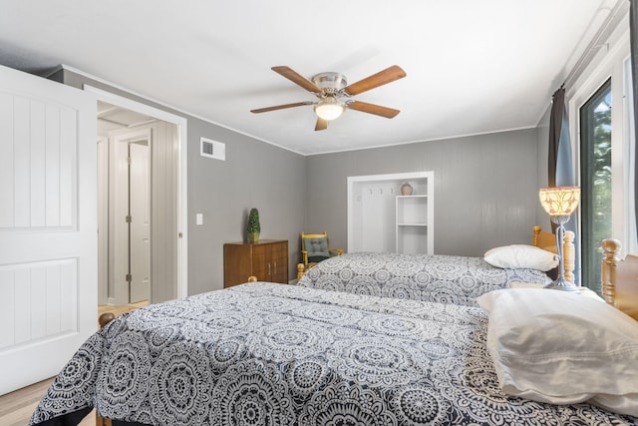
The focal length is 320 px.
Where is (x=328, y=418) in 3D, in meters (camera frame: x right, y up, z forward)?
(0.03, -0.56, 0.87)

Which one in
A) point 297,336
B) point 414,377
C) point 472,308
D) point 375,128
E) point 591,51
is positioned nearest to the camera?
point 414,377

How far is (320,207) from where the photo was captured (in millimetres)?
5539

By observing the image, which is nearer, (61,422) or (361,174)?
(61,422)

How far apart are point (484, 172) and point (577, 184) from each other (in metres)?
1.79

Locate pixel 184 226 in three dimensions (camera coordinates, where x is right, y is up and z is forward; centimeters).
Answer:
(-144, -15, 341)

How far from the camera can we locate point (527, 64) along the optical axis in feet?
7.72

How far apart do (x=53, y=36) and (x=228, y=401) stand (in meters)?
2.41

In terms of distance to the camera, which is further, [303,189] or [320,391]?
[303,189]

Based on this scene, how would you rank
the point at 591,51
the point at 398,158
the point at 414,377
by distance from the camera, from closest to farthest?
the point at 414,377 < the point at 591,51 < the point at 398,158

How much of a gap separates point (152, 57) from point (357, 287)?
2508 mm

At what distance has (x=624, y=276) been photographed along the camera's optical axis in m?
1.30

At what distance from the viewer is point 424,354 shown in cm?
102

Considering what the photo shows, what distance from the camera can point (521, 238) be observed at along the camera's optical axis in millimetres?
4098

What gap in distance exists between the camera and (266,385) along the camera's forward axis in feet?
3.21

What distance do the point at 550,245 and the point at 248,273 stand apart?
3069mm

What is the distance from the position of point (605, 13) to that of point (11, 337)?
13.4 feet

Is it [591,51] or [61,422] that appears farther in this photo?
[591,51]

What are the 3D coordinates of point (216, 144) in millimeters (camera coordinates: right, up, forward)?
(-1233, 830, 3842)

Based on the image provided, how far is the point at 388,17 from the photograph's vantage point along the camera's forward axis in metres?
1.81

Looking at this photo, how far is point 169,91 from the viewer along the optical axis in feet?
9.37

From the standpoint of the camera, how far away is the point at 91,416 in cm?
189

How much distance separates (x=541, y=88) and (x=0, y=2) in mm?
3807
